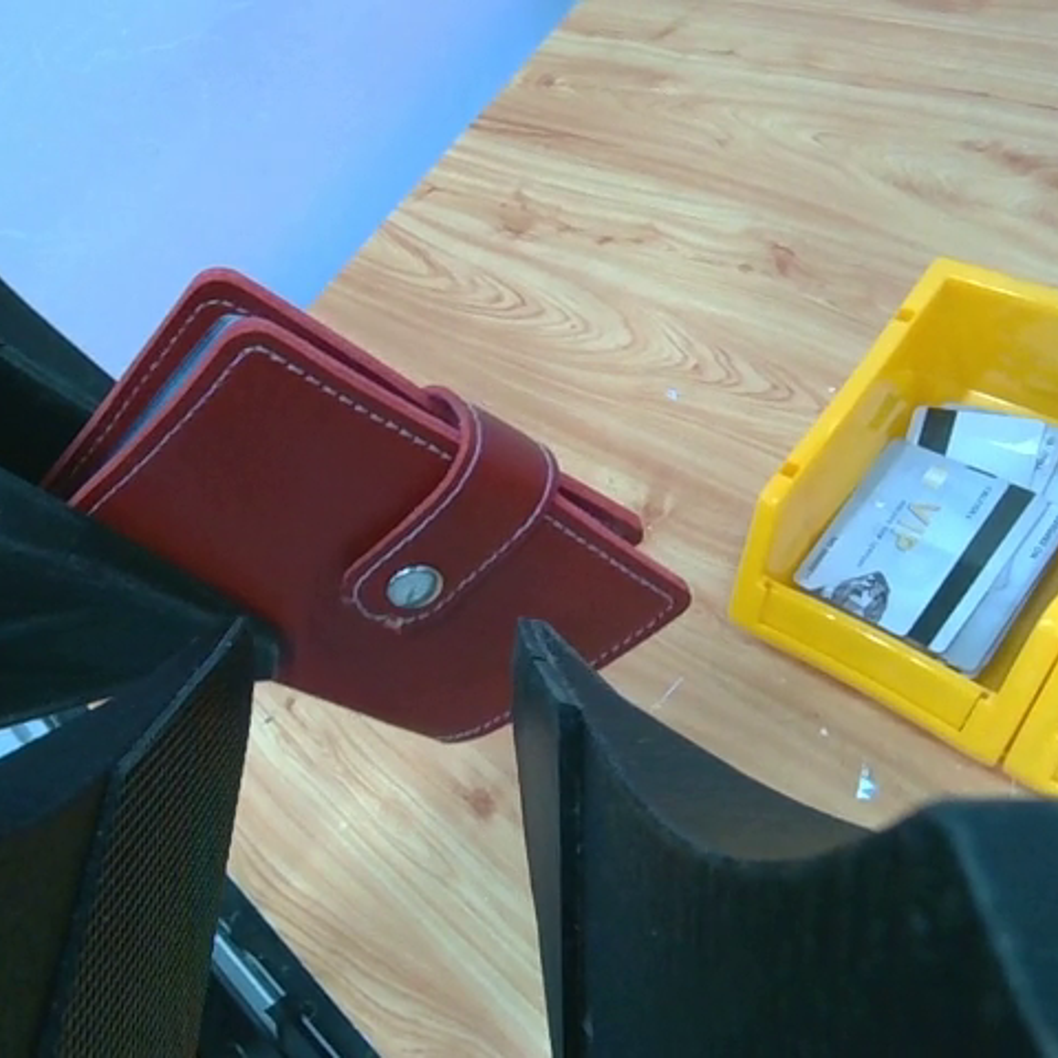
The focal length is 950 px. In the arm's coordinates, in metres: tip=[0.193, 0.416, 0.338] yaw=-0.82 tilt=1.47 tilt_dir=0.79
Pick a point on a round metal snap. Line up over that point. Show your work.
Round metal snap: at (413, 589)
Where the gripper would land: (714, 966)
Offset right in the image: about 0.003 m
Offset up in the image: about 0.012 m
Image right, in the arm's axes = (cos(yaw), sin(yaw)) = (cos(-0.82), sin(-0.82)) = (0.682, -0.731)
Image up, in the arm's axes = (-sin(yaw), cos(yaw)) = (0.731, 0.682)
Move = offset right * image right + offset up * image up = 0.003 * (0.682, -0.731) + 0.012 * (0.731, 0.682) = (0.011, 0.006) m
Target = tip + move = (0.193, 0.416) + (0.011, 0.006) = (0.204, 0.422) m
Length of the move = sqrt(0.011^2 + 0.006^2) = 0.013 m
Lined up before moving (within 0.02 m)? 0.013 < 0.02, so yes
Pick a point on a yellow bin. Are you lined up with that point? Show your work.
Yellow bin: at (1017, 347)
Where the gripper would land: (714, 966)
Offset right in the image: about 0.179 m
Offset up in the image: about 0.228 m
Image right, in the arm's axes = (cos(yaw), sin(yaw)) = (cos(-0.82), sin(-0.82)) = (0.682, -0.731)
Image up, in the arm's axes = (-sin(yaw), cos(yaw)) = (0.731, 0.682)
Move = offset right * image right + offset up * image up = 0.179 * (0.682, -0.731) + 0.228 * (0.731, 0.682) = (0.289, 0.025) m
Target = tip + move = (0.193, 0.416) + (0.289, 0.025) = (0.482, 0.441) m
Length of the move = sqrt(0.289^2 + 0.025^2) = 0.290 m
Lined up (within 0.02 m)? 0.290 >= 0.02, so no
